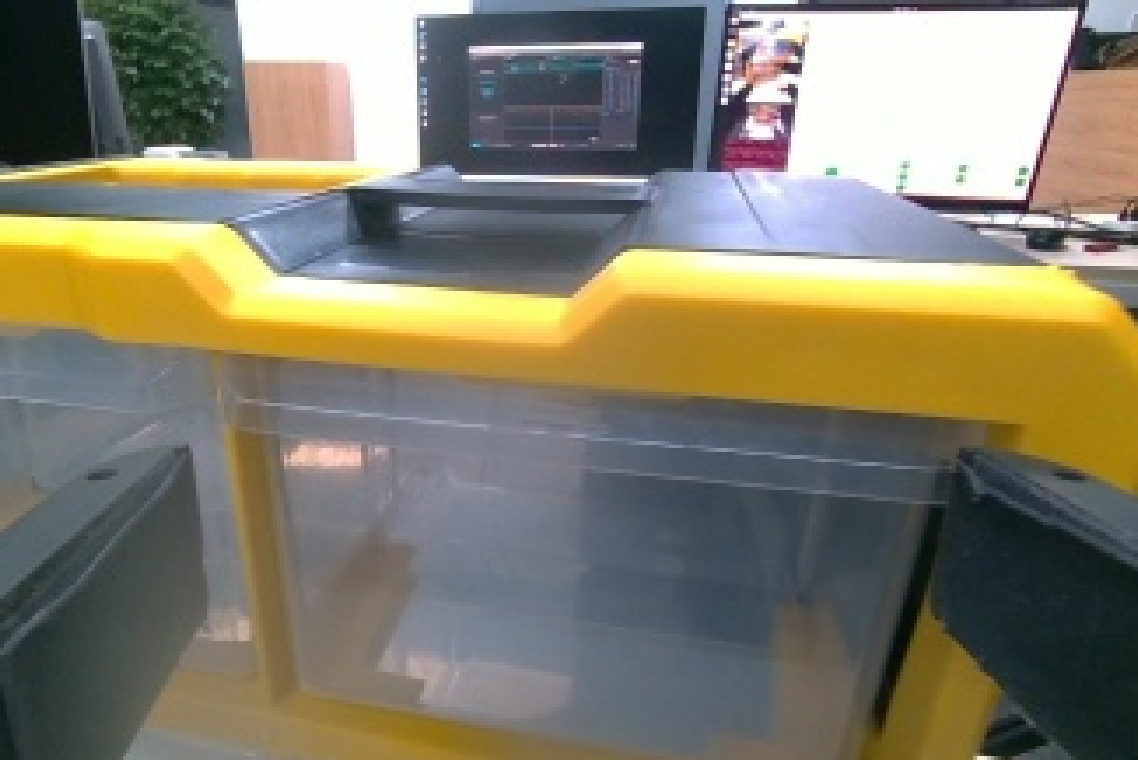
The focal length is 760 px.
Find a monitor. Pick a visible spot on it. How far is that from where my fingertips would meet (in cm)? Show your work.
Where the fingertips would meet: pixel (555, 463), depth ≈ 11.2 cm
Monitor: pixel (898, 96), depth ≈ 142.6 cm
Forward = object depth - fingertip depth = 142.6 - 11.2 = 131.4 cm
Right of the fingertips ≈ 75.1 cm
Down from the fingertips ≈ -61.5 cm
Total distance = sqrt(forward^2 + right^2 + down^2) = sqrt(131.4^2 + 75.1^2 + (-61.5)^2) = 163.4 cm
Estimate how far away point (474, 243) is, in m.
0.16
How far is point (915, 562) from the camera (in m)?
0.12
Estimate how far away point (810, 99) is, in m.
1.46
